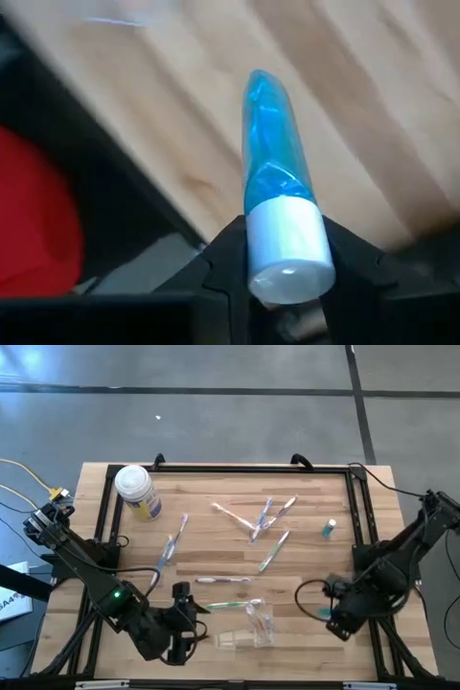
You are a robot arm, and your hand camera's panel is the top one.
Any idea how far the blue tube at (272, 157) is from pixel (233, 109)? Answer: 19.9 cm
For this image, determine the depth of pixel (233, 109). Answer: 28.7 cm
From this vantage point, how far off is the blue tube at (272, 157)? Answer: 9.6 cm
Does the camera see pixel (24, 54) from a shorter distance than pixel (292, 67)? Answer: No
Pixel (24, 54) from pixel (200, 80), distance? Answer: 19.0 cm
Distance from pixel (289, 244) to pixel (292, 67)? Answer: 21.9 cm
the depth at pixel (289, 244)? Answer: 7.3 cm
